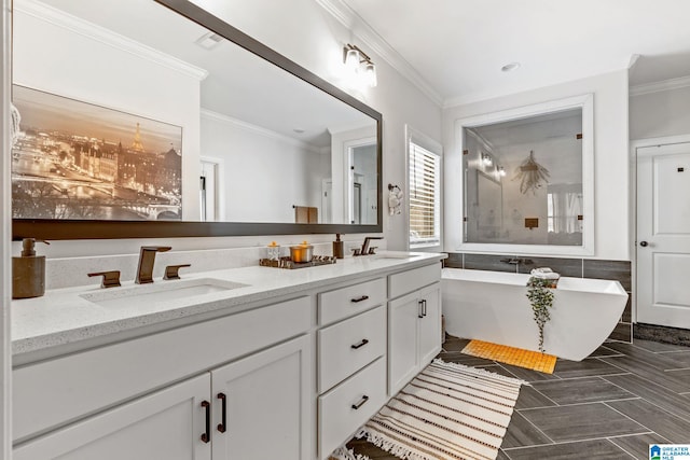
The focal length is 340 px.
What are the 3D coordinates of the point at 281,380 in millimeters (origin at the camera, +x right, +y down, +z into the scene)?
(-231, 552, 1247)

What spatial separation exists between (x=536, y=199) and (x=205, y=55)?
147 inches

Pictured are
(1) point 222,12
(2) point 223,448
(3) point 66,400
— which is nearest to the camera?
(3) point 66,400

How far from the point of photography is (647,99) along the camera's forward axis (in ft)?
12.7

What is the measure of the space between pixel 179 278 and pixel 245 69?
1.13 m

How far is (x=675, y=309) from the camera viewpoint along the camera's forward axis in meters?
3.74

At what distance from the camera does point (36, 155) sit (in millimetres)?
1106

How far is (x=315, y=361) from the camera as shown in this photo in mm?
1430

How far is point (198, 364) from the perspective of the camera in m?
0.98

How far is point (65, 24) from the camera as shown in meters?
1.17

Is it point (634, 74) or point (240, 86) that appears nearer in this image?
point (240, 86)

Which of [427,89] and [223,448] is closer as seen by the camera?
[223,448]

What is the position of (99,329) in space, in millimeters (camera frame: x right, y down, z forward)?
(-552, 223, 767)

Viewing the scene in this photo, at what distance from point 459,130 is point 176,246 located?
374 centimetres

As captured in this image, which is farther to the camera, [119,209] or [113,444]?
[119,209]

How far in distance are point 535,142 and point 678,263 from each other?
6.58 ft

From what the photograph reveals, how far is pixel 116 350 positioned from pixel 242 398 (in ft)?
1.45

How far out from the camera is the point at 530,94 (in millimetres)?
3844

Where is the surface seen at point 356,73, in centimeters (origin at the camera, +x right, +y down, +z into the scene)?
(9, -120, 262)

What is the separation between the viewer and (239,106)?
180 cm

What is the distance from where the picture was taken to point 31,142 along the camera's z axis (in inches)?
43.3

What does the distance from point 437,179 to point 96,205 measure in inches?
141

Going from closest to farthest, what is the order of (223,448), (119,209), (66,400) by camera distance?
(66,400) → (223,448) → (119,209)
